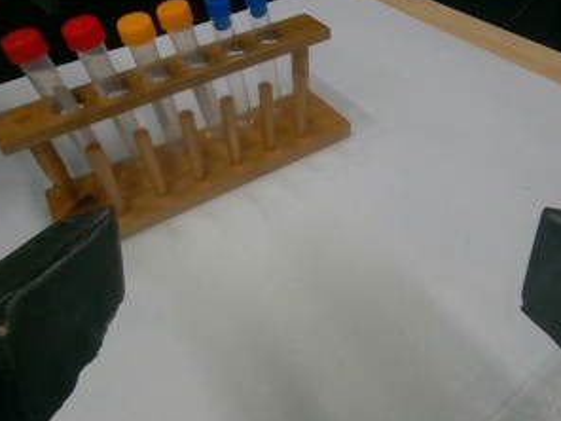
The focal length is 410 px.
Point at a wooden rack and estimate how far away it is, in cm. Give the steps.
Location: (154, 184)
Edges: (161, 83), (201, 201)
Size in pixels = √((201 - 161)² + (201 - 83)²) = 125 px
Real size ≈ 8.8 cm
Distance from the camera = focal length × real size / size in pixels = 410 × 8.8 / 125 = 28.9 cm
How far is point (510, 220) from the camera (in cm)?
28.7
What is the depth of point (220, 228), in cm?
29.5
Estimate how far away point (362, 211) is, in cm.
30.0
